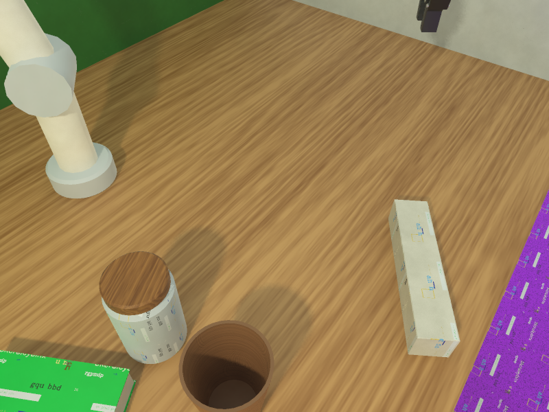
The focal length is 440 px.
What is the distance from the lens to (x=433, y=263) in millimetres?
496

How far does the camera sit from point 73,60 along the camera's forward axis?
1.744 feet

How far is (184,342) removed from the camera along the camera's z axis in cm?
46.7

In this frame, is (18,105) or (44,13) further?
(44,13)

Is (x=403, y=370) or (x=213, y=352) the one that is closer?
(x=213, y=352)

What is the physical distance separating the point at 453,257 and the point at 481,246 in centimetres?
4.6

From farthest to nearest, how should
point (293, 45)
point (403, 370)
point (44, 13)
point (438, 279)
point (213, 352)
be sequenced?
point (293, 45) > point (44, 13) > point (438, 279) > point (403, 370) > point (213, 352)

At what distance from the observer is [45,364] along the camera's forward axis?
0.419 metres

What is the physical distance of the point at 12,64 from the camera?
0.475 metres

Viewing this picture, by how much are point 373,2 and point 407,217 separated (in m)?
0.623

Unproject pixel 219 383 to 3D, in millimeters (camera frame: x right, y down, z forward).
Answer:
(-54, 176, 433)

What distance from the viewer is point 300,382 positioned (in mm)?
440

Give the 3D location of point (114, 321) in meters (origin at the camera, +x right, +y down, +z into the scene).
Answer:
(-0.142, 0.102, 0.388)

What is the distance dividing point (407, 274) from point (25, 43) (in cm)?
48.2

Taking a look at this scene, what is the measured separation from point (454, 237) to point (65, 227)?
0.511 meters

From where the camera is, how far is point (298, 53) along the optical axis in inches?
35.38

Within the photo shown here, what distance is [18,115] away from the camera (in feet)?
2.416

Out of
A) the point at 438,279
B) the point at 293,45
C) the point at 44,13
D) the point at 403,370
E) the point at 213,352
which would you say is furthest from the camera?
the point at 293,45

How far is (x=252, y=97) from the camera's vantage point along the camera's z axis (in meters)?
0.787

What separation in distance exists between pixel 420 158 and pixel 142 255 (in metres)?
0.461

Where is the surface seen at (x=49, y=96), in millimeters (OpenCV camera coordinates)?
(-255, -124, 496)

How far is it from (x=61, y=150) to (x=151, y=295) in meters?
0.294
